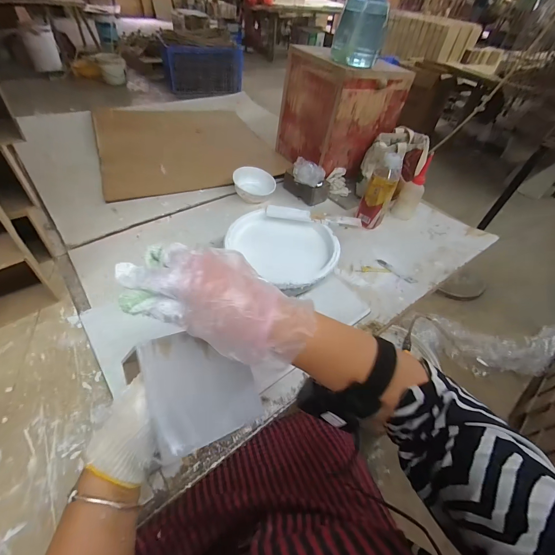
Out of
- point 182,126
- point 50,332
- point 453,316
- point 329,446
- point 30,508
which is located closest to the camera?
point 30,508

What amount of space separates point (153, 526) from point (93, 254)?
0.499 meters

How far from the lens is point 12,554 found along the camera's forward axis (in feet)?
1.033

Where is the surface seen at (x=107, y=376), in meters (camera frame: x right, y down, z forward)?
(-0.257, 0.150, 0.443)

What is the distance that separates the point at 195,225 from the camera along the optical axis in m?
0.705

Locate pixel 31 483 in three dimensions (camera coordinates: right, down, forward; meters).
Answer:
(-0.298, 0.249, 0.355)

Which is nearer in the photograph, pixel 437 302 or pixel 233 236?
pixel 233 236

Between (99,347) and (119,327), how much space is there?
4.2 cm

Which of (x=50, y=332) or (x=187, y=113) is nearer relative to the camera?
(x=50, y=332)

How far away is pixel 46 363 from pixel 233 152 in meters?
0.789

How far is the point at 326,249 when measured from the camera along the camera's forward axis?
603 mm

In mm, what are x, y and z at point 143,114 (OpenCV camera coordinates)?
(-511, -619, 1114)

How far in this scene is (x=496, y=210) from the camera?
1.343 metres

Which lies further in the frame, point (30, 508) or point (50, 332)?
point (50, 332)

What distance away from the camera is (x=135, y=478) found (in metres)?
0.276

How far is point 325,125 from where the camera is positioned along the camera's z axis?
2.561 feet

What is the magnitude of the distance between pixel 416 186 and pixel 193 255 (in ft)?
2.405

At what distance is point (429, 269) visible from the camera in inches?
26.65

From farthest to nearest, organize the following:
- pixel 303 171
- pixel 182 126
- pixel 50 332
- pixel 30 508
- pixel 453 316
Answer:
pixel 453 316
pixel 182 126
pixel 303 171
pixel 50 332
pixel 30 508

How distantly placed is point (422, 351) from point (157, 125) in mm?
1227

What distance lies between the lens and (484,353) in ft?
4.238

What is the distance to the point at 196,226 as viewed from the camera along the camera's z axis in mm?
703
